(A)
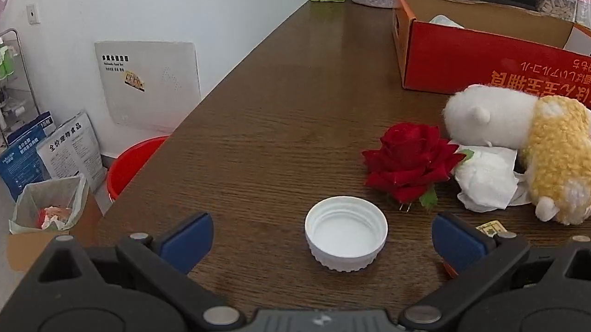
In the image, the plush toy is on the right.
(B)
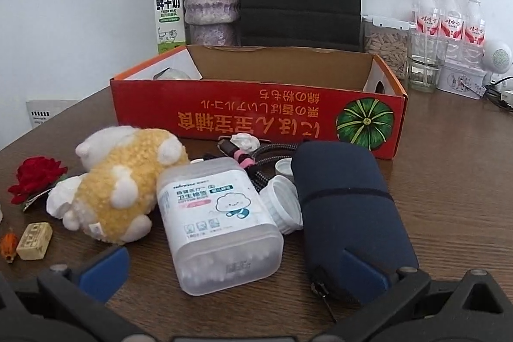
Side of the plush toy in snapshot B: left.
